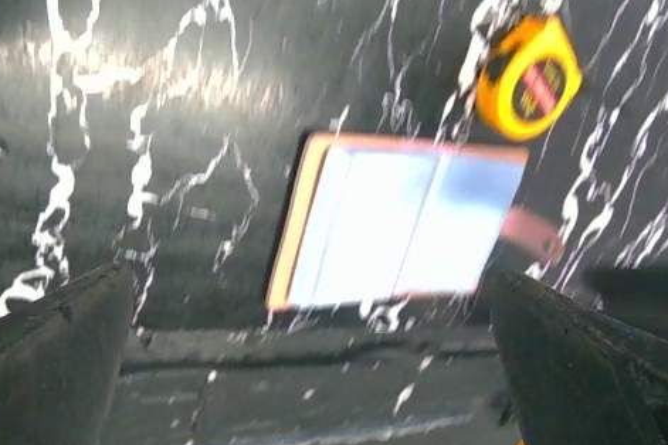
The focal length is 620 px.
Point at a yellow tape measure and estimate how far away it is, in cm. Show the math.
Position in the image: (526, 84)
Edge pixels: (492, 128), (564, 31)
Size in the image = √((564 - 492)² + (128 - 31)²) = 121 px
Actual size ≈ 6.3 cm
Distance from the camera = focal length × actual size / size in the image = 620 × 6.3 / 121 = 32.3 cm
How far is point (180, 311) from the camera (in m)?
0.325
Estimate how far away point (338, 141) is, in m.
0.315
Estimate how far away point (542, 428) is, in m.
0.115
